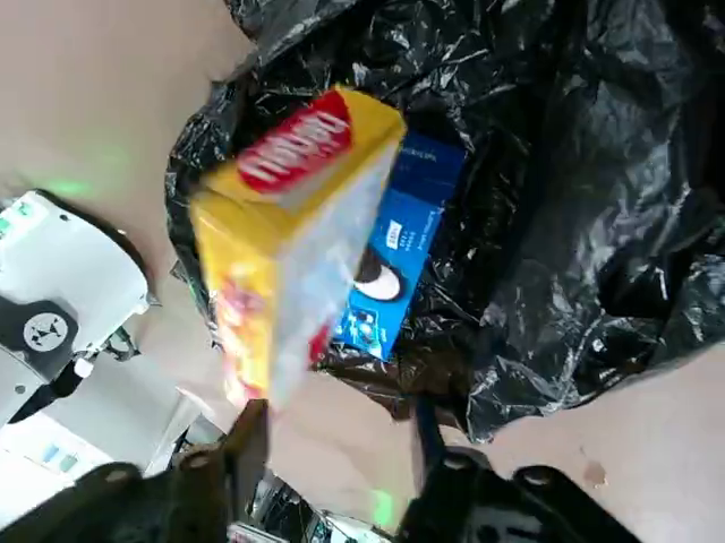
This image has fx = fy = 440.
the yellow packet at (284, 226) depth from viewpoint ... 13.5 centimeters
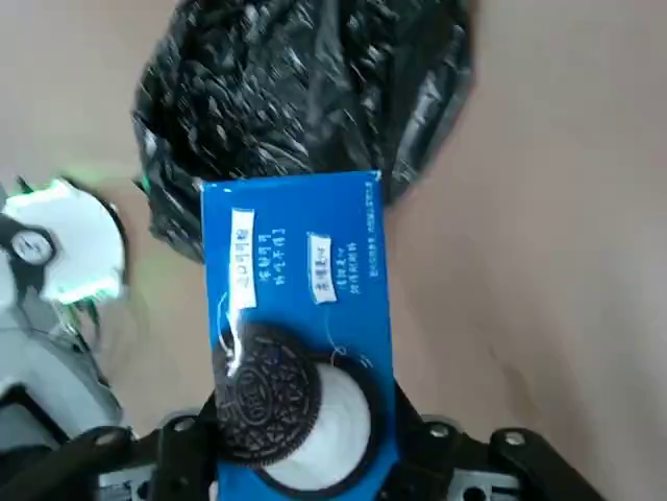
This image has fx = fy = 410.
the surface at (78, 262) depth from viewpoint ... 54.1 centimeters
